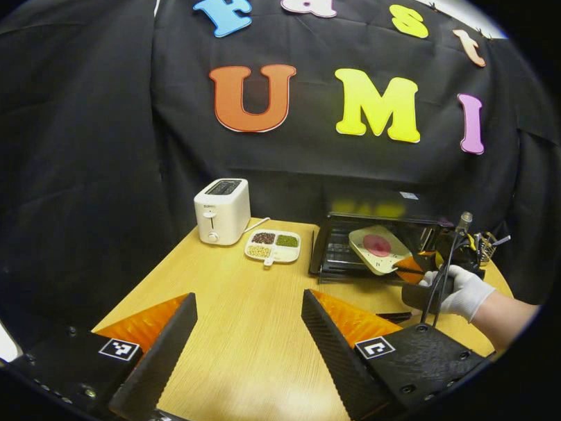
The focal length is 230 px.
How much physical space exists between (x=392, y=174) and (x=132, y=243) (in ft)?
3.228

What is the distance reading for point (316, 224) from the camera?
0.817 metres

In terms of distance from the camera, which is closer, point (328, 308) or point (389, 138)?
point (328, 308)

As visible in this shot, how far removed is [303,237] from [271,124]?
1.424ft

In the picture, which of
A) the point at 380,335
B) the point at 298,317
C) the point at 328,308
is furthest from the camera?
the point at 298,317

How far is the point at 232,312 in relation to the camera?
38.3 cm

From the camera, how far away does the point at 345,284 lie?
47.7 cm

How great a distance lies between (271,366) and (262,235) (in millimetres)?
409

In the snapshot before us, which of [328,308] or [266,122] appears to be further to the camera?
[266,122]

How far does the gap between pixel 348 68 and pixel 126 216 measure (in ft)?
3.171

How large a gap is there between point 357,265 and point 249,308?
26.7cm

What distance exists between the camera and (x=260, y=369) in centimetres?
27.1

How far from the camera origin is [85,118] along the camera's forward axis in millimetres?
396

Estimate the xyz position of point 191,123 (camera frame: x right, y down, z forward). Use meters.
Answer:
(-0.302, -0.348, 0.675)

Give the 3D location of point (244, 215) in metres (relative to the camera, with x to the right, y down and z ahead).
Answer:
(-0.109, 0.016, 0.659)

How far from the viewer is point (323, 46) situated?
0.555 meters

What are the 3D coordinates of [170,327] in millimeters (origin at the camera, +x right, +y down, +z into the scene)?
(-54, 70, 89)

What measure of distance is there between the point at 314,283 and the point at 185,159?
65.8 cm

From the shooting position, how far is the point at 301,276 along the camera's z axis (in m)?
0.502

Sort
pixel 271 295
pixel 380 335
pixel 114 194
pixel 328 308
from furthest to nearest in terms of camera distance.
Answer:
pixel 114 194 > pixel 271 295 > pixel 328 308 > pixel 380 335

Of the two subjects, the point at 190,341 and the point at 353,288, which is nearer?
the point at 190,341

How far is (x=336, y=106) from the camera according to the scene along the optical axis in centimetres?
65.1

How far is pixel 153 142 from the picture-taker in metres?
0.650
